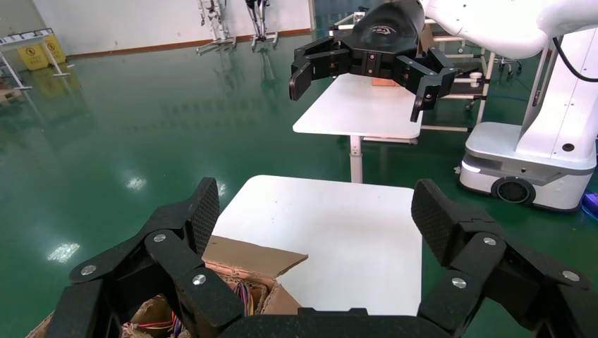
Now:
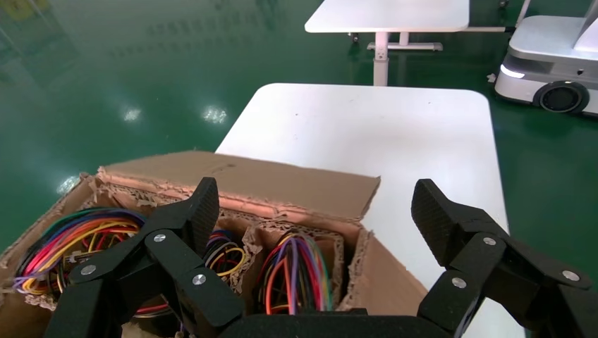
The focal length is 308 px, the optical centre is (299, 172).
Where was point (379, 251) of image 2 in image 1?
[284, 295]
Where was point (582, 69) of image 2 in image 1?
[524, 168]
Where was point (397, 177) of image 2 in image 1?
[346, 256]
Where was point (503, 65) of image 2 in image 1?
[463, 161]
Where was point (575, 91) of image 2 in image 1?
[523, 186]
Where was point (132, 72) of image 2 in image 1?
[146, 150]
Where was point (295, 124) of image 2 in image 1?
[273, 209]
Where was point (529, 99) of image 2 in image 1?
[488, 190]
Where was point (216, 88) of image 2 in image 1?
[219, 167]
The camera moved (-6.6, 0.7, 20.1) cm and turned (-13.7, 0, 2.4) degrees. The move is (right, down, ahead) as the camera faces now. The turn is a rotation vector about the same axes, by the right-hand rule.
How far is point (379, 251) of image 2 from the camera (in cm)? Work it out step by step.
Match in image 1: (284, 295)
Lens distortion: small
Without the rotation = (284, 295) rotated by (13.7, 0, -2.4) degrees = (288, 216)
Shift in x = 288 - 379 = -91 px
Pixels from centre = 288 - 299 = -11 px
Depth = (focal length * move right - pixels from centre * move ahead) / shift = (308 * (-6.6) - (-11) * 20.1) / (-91) = (-2032.8 - (-221.1)) / (-91) = -1811.7 / (-91) = 19.9 cm
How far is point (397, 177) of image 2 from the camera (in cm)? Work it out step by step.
Match in image 1: (346, 256)
Lens distortion: small
Without the rotation = (346, 256) rotated by (13.7, 0, -2.4) degrees = (346, 178)
Shift in x = 346 - 397 = -51 px
Pixels from centre = 346 - 299 = 47 px
Depth = (focal length * move right - pixels from centre * move ahead) / shift = (308 * (-6.6) - 47 * 20.1) / (-51) = (-2032.8 - 944.7) / (-51) = -2977.5 / (-51) = 58.4 cm
